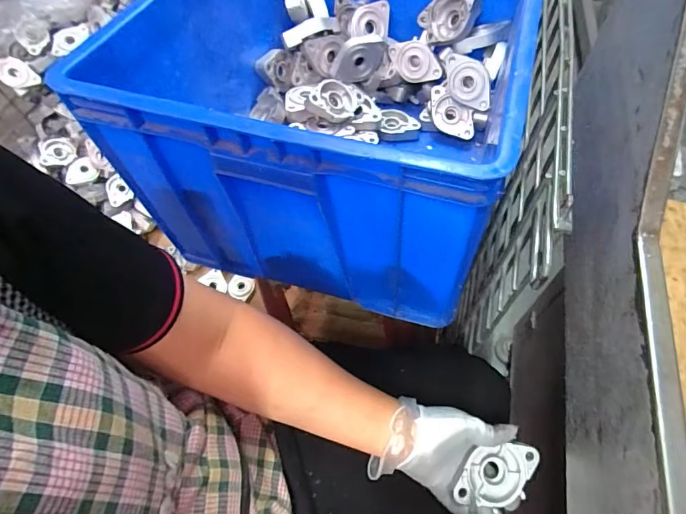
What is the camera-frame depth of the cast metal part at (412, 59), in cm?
72.4
